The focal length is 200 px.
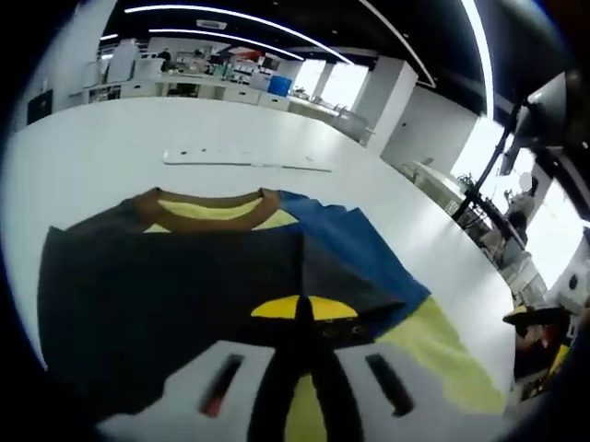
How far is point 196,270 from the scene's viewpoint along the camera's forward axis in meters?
0.11

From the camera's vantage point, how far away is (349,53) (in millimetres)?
3972

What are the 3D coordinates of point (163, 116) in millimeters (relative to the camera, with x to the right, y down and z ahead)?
(-329, -238, 328)

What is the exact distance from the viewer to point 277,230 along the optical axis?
16.9 centimetres

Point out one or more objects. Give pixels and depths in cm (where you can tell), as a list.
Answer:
- brown collar (207,203): 17.1 cm
- blue sleeve (369,253): 19.5 cm
- white table (83,157)
- T-shirt (166,276): 9.9 cm

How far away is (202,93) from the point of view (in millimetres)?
3235

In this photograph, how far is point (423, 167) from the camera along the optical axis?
1.91 meters

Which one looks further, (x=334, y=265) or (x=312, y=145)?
(x=312, y=145)

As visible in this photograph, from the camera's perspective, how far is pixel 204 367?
0.05 m

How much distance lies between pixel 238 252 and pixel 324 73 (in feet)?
23.07

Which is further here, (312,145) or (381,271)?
(312,145)

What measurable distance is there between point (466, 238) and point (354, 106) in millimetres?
4685

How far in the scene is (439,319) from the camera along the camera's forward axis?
0.15m

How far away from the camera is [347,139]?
77.1 centimetres

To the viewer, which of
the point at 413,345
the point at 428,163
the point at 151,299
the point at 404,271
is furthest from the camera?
the point at 428,163

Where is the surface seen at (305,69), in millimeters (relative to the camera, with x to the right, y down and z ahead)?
(102, -5424, 5679)

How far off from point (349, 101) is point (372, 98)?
1.27m

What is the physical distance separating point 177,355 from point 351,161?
1.700 ft
